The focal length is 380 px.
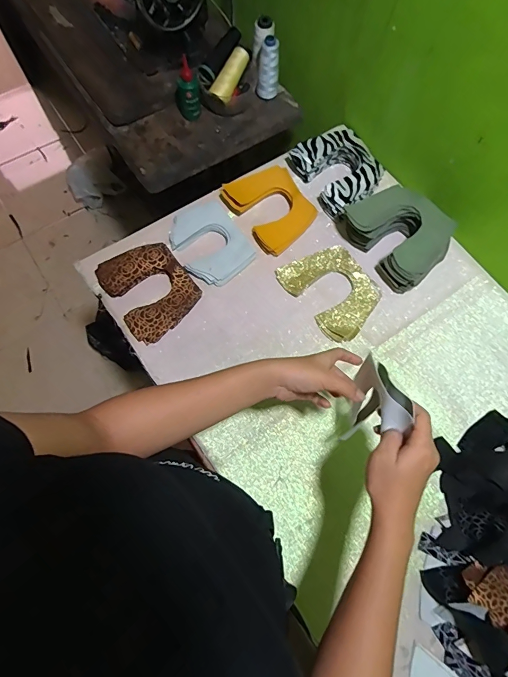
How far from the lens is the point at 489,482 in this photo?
0.549 meters

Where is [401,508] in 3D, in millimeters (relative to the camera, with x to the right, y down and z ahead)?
(141, 164, 369)

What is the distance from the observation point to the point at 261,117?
836mm

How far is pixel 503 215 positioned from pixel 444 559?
54.1 centimetres

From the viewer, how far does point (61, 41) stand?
2.913ft

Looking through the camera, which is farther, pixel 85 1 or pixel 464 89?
pixel 85 1

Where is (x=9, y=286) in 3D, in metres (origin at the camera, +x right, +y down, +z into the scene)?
(-0.969, -0.205, 1.523)

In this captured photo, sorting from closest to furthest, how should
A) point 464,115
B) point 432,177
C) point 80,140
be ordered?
point 464,115, point 432,177, point 80,140

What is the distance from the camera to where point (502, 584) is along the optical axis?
1.629 feet

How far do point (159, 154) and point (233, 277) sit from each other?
1.041 ft

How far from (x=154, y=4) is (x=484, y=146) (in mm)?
649

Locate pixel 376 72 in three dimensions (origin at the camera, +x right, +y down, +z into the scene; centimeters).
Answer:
(22.5, -49.0, 70.6)

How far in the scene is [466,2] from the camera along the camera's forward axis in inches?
20.47

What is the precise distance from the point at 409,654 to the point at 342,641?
26.1 centimetres

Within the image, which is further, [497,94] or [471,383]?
[471,383]

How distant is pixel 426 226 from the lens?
656 millimetres

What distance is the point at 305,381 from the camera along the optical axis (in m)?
0.433

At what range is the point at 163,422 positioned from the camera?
399 millimetres

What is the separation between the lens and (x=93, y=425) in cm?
36.4

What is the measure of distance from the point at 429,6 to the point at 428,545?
782mm

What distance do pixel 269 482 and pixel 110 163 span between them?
147.6 centimetres

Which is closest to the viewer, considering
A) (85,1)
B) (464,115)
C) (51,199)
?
(464,115)

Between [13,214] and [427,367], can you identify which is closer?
[427,367]
